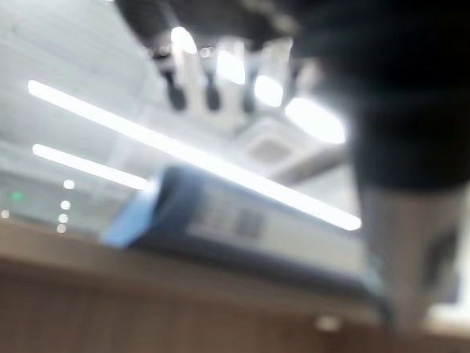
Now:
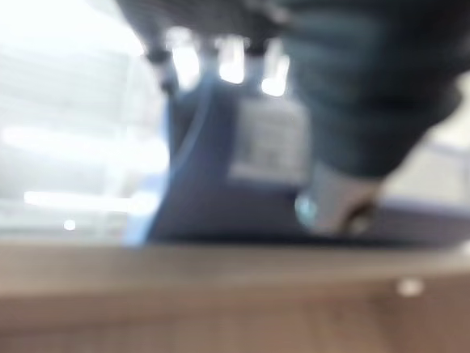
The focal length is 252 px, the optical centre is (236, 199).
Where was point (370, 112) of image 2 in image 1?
on the gripper
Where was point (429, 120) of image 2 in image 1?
on the gripper
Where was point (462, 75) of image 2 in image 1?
moved
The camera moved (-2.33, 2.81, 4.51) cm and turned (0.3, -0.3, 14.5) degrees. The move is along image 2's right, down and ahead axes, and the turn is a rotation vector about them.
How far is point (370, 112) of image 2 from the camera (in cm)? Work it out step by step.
In image 1: it moves with the camera, so can't triangulate
Estimated depth ≈ 6.4 cm
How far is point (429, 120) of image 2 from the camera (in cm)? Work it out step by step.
In image 1: it moves with the camera, so can't triangulate
Estimated depth ≈ 7.7 cm
